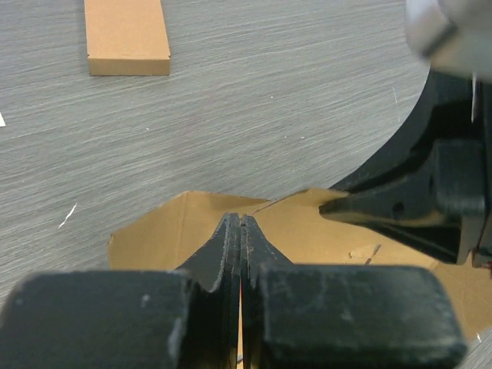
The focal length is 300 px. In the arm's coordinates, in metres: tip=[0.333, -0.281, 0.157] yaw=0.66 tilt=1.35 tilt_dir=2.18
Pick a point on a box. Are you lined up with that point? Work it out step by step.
Box: at (125, 30)
Spot straight below the gripper: (206, 275)
Error right in the picture ≈ -0.105 m
Error up in the picture ≈ 0.245 m
Picture right, in the arm's axes = (cos(yaw), sin(yaw)) = (cos(0.66), sin(0.66)) = (0.790, 0.613)
Picture up, in the arm's axes = (-sin(yaw), cos(yaw)) = (-0.613, 0.790)
Move = error right * picture right + error up * picture up = -0.105 * (0.790, 0.613) + 0.245 * (-0.613, 0.790) = (-0.233, 0.129) m
New position = tip + move = (0.333, -0.281) + (-0.233, 0.129) = (0.100, -0.152) m
Distance to move = sqrt((-0.233)^2 + 0.129^2) = 0.266 m
Lined up (within 0.02 m)? 0.266 >= 0.02, so no
